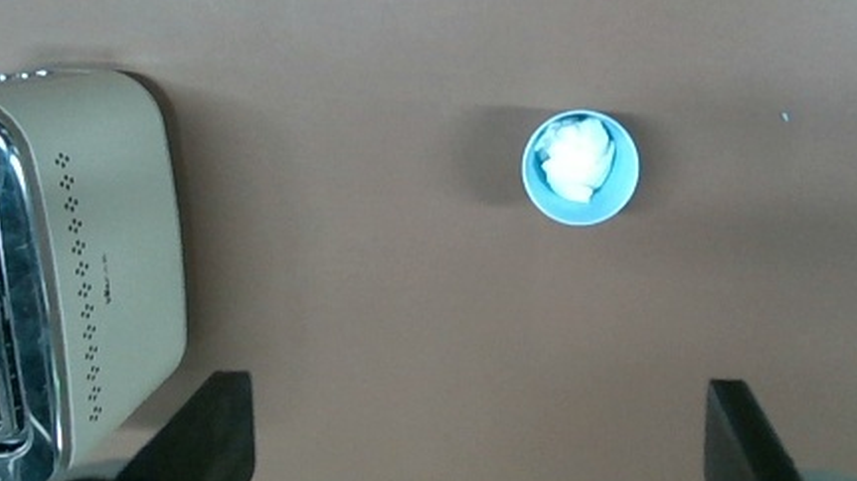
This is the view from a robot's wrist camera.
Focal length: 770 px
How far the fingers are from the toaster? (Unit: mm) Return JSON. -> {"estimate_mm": 370}
